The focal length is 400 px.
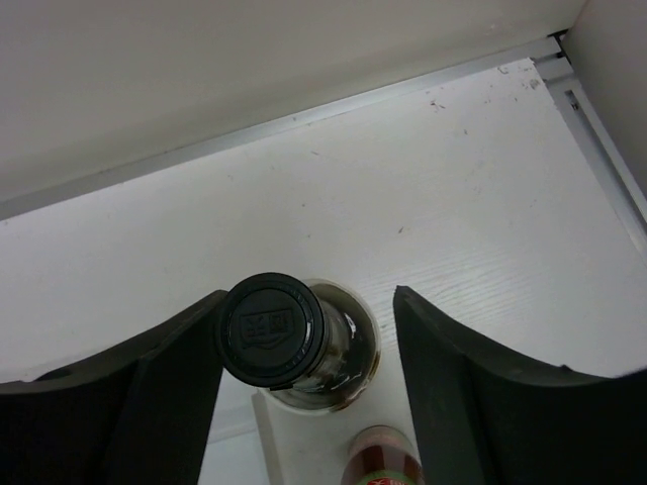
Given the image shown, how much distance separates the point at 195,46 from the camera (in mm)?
330

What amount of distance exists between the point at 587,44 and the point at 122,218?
20.23 inches

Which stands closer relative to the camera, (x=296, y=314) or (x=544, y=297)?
(x=296, y=314)

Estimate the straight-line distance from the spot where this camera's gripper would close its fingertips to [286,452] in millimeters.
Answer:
233

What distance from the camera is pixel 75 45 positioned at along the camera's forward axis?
0.985 feet

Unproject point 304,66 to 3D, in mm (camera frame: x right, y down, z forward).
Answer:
(-20, -175, 385)

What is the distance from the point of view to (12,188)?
442mm

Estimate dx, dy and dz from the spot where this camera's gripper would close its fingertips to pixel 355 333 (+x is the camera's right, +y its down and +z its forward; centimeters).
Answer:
(1.7, 1.6, 1.1)

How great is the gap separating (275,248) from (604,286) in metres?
0.292

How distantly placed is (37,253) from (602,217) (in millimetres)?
551

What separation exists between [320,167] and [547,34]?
28.7 centimetres

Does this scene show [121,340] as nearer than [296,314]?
No

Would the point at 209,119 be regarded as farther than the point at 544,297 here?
Yes

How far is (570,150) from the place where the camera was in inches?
14.86

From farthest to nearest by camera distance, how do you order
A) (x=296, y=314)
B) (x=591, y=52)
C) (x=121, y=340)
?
(x=591, y=52) → (x=121, y=340) → (x=296, y=314)

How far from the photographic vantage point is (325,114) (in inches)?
16.59

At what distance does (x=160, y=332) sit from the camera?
0.100m

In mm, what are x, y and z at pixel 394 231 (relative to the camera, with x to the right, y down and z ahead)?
(65, -13, 372)

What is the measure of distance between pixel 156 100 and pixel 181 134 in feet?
0.199

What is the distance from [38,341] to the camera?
0.377m

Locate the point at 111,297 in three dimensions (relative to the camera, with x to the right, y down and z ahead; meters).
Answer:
(-0.207, 0.050, 0.382)

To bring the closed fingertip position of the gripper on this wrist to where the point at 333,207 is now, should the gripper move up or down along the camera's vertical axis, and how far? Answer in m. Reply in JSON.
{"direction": "up", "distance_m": 0.057}

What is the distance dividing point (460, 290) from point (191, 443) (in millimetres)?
290

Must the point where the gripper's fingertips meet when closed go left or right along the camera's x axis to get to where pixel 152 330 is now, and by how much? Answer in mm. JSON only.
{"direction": "left", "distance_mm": 40}

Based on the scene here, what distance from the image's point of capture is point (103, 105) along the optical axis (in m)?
0.367

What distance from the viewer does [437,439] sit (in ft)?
0.309

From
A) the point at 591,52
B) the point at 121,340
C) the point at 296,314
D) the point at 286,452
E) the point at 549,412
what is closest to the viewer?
the point at 549,412
